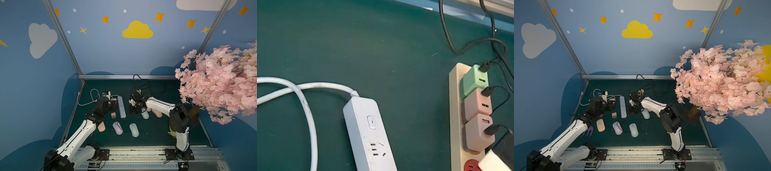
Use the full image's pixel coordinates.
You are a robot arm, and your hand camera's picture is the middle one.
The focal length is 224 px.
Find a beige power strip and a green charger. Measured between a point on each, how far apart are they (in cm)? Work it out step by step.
Beige power strip: pixel (456, 137), depth ≈ 35.0 cm
Green charger: pixel (475, 80), depth ≈ 33.8 cm
Gap across the image ≈ 8.5 cm
Depth gap = 35.0 - 33.8 = 1.2 cm
Straight-line distance = √(gap across the image² + depth gap²) = √(8.5² + 1.2²) = 8.6 cm
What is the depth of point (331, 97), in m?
0.32
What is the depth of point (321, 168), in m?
0.28
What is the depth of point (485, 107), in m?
0.32
